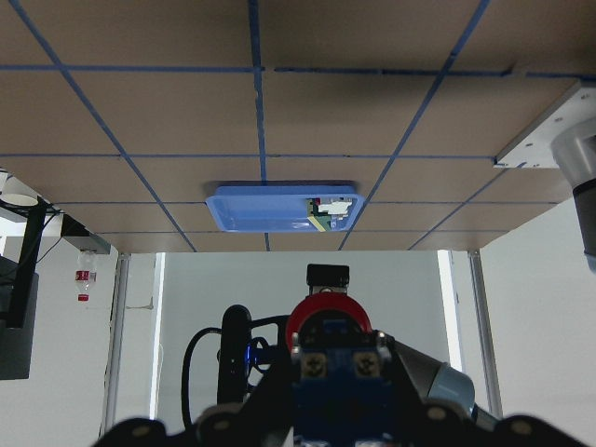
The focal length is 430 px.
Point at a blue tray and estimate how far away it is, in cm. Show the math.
Location: (272, 209)
Endpoints: (209, 209), (359, 209)
Size in the image = 359 - 209 = 150 px
True size ≈ 33.1 cm
Depth = focal length * true size / size in the image = 430 * 33.1 / 150 = 94.9 cm
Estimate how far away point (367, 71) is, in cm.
55.0
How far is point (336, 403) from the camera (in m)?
0.127
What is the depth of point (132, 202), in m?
0.978
